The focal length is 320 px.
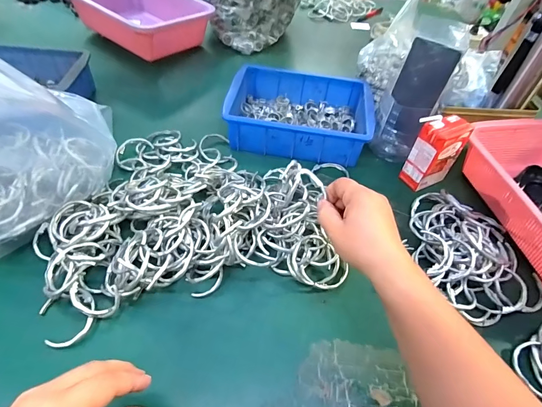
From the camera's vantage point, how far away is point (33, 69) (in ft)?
2.03

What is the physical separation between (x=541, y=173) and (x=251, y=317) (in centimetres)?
49.2

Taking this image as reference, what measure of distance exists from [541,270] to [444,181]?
0.18 meters

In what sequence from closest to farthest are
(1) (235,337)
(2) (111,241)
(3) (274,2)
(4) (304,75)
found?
(1) (235,337) → (2) (111,241) → (4) (304,75) → (3) (274,2)

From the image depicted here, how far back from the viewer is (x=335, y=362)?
351 millimetres

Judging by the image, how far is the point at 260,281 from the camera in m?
0.40

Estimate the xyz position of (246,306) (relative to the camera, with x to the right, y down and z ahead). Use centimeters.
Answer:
(-2.9, 12.2, 38.3)

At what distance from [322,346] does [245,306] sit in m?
0.10

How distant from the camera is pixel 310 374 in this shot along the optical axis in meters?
0.34

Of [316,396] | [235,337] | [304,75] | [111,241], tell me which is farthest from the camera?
[304,75]

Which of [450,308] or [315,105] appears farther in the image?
[315,105]

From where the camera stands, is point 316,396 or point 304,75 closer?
point 316,396

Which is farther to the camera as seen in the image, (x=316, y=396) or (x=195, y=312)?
(x=195, y=312)

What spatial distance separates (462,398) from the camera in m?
0.25

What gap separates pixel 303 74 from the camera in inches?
23.97

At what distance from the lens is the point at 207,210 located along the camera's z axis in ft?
1.45

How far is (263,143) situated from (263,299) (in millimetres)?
260

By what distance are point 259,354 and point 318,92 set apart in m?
0.48

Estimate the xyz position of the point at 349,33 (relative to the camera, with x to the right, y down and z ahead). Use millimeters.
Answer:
(221, -478, 911)

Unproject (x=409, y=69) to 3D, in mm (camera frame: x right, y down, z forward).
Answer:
(218, -211, 509)

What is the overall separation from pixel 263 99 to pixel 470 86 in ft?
1.38

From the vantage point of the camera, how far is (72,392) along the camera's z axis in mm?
213

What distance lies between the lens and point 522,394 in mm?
248
